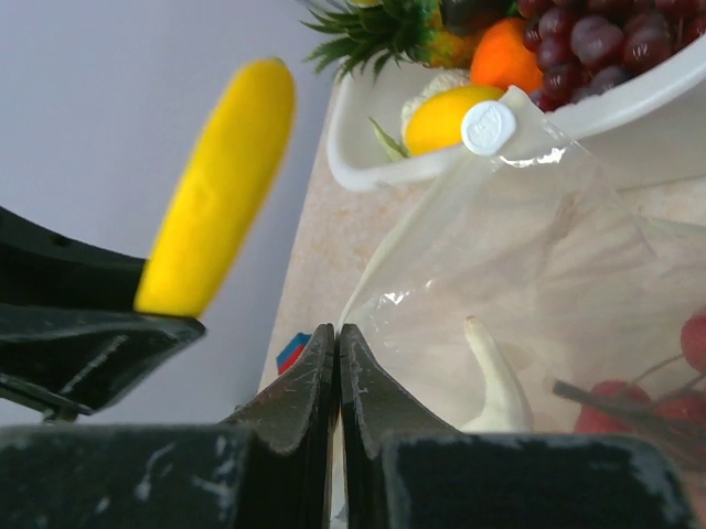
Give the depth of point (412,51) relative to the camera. 41.5 cm.
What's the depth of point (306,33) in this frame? 84.5 cm.
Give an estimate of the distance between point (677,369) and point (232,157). 25.2 cm.
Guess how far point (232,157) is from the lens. 19.5 cm.
